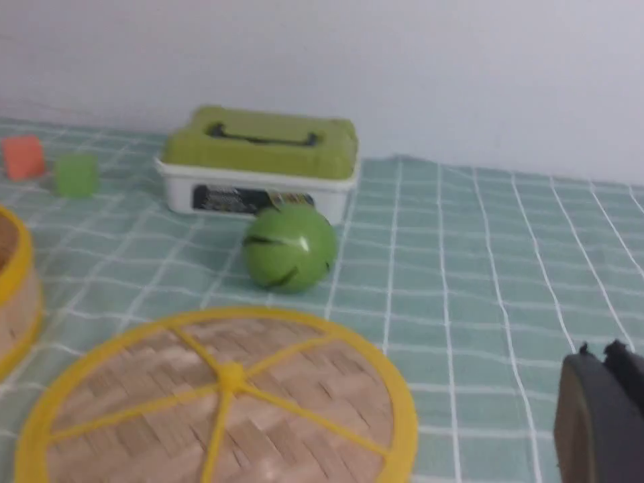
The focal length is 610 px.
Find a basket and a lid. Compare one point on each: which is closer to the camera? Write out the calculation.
Basket: at (235, 393), depth ≈ 34.8 cm
Lid: at (238, 139), depth ≈ 59.1 cm
Compare the depths: 34.8 < 59.1
Answer: basket
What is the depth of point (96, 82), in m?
0.806
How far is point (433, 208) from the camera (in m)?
0.675
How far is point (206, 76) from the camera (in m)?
0.786
